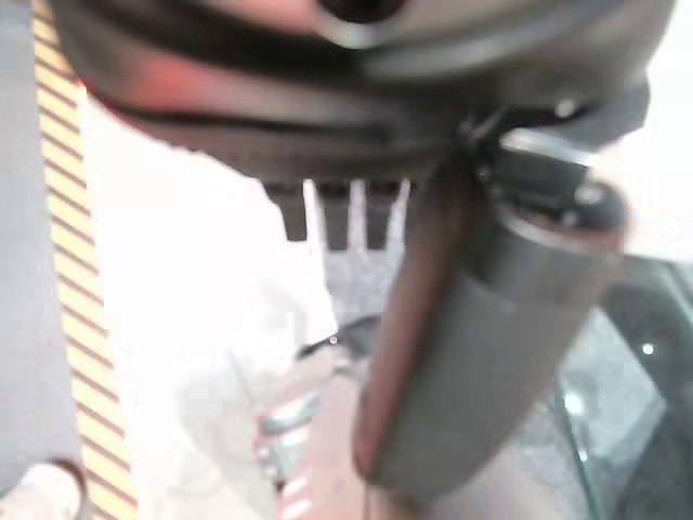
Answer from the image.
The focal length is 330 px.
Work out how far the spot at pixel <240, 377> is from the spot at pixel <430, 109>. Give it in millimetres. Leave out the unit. 741
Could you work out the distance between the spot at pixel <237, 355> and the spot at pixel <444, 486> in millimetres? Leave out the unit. 684
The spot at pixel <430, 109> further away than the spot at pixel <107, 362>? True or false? False.
